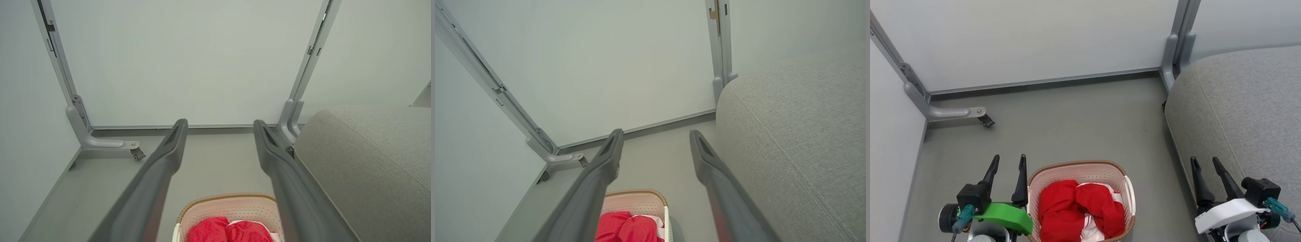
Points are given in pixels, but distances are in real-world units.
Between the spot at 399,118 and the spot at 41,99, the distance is 108.1 centimetres.
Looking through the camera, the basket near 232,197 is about 46.2 centimetres away.
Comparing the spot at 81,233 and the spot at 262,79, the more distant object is the spot at 262,79.
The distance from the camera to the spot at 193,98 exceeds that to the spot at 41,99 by 31.7 centimetres.
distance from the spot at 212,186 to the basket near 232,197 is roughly 19.0 centimetres
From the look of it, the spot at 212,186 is 63.6 centimetres from the camera.
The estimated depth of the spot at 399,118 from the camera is 50.9 centimetres.
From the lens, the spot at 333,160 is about 51.2 centimetres away.
